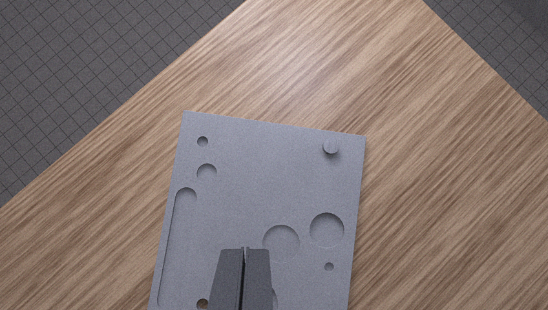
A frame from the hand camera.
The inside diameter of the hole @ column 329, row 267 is 0.3 in.
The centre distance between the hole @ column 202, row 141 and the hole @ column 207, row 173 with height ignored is 1.1 in.
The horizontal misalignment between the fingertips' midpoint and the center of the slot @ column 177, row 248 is 2.9 in.
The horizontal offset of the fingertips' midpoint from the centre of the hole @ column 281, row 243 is 1.0 in.
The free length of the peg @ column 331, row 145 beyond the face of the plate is 0.3 in.
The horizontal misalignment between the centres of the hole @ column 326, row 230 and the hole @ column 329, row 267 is 1.2 in.
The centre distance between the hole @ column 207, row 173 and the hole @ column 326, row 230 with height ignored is 4.6 in.
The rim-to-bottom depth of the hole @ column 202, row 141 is 0.2 in.
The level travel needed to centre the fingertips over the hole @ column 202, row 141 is 3.6 in.
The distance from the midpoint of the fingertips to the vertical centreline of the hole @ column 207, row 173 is 2.6 in.
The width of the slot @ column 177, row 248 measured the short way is 0.8 in.
